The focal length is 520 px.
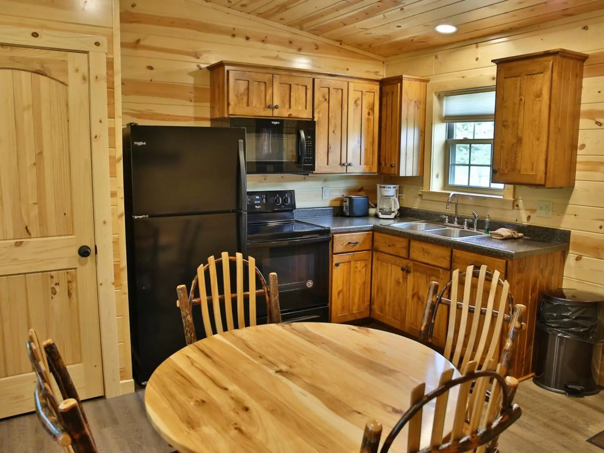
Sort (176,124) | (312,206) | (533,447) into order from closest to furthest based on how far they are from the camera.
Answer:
1. (533,447)
2. (176,124)
3. (312,206)

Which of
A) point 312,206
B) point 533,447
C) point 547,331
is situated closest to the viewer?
point 533,447

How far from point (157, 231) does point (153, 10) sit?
164cm

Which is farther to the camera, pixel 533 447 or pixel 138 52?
pixel 138 52

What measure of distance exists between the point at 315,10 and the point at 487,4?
46.4 inches

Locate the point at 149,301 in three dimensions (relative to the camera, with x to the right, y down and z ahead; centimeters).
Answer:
(-95, 46, 322)

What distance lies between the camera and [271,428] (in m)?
1.38

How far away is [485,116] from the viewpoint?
402 cm

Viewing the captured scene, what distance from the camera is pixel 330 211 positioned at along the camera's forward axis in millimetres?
4641

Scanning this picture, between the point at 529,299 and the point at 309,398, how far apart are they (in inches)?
87.9

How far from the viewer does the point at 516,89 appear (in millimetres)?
3349

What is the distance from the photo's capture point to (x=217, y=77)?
3.82 metres

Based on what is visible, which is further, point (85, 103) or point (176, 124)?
point (176, 124)

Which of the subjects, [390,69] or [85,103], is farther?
[390,69]

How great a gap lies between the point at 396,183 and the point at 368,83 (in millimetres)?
975

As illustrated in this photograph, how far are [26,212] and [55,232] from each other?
0.60ft

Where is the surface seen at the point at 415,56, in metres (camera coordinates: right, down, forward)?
(0.97, -1.46, 4.48)

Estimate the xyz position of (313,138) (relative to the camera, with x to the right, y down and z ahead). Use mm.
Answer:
(87, -693, 4094)

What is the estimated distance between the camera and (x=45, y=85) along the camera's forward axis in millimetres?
2780

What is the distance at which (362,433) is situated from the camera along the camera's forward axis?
138 cm

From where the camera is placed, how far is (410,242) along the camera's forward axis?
12.6ft

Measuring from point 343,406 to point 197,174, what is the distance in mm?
2086

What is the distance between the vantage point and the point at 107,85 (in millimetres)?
2939
